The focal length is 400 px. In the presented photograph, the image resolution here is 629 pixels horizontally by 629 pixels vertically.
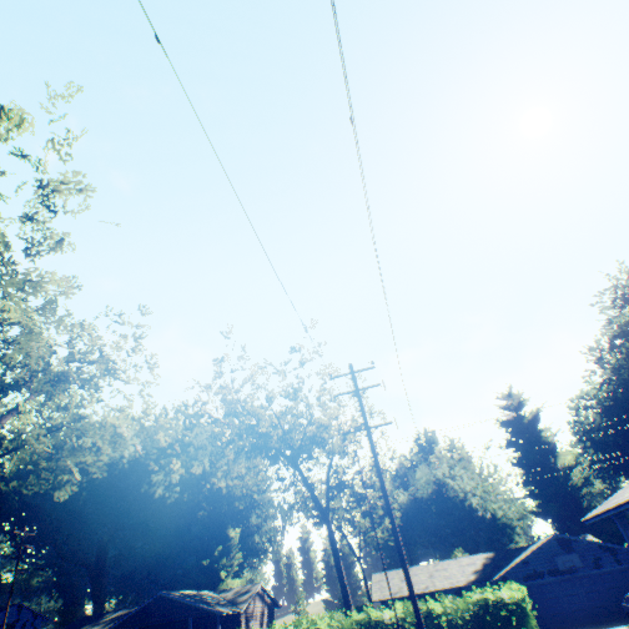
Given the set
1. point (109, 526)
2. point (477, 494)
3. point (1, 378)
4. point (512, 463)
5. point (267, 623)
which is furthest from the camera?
point (477, 494)

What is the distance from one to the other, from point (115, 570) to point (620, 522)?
72.8 metres

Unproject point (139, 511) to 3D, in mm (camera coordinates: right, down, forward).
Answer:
(-25382, 28390, 54921)

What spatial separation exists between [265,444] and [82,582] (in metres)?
53.2

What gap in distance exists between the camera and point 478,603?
23589 mm

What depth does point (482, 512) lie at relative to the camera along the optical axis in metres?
60.5

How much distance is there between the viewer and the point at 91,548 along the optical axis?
165 ft

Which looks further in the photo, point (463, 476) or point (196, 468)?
point (463, 476)

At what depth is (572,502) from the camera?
4867 cm

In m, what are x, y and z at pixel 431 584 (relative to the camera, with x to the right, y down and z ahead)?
(10.35, 24.61, 36.48)

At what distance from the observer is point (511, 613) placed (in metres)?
23.4

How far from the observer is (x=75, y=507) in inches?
1997

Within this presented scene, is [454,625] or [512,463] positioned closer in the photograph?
[454,625]

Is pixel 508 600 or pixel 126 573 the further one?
pixel 126 573

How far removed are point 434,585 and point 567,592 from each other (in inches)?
404

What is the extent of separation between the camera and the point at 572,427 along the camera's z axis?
49.6m

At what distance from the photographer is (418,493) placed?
6747 cm

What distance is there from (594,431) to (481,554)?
78.2ft

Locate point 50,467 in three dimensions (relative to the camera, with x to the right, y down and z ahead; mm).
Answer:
(-10985, 6383, 15619)

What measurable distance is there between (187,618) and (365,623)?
676 inches

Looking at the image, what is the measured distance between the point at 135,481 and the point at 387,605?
37.8 meters

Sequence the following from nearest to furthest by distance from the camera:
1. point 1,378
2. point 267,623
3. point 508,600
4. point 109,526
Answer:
point 1,378 → point 508,600 → point 267,623 → point 109,526

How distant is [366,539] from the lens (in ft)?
181
